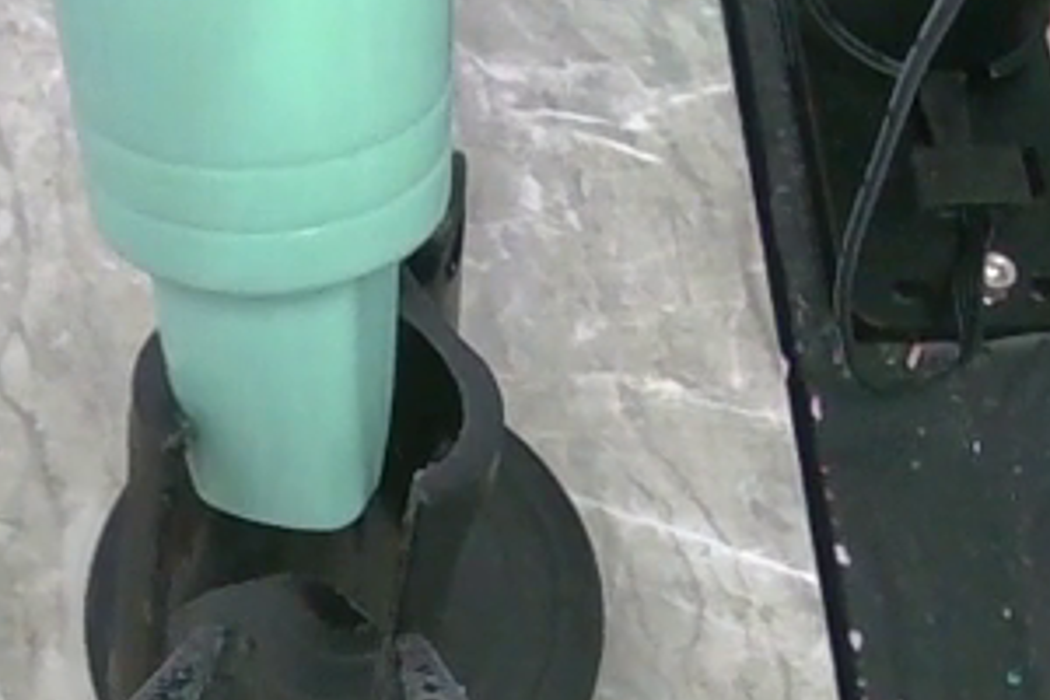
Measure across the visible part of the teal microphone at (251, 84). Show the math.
True size: about 3.0 cm
Edges: (71, 84), (449, 84)
Size in the image = 449 - 71 = 378 px
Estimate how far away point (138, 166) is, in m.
0.123
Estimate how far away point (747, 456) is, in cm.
36.6
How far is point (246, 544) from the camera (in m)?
0.161
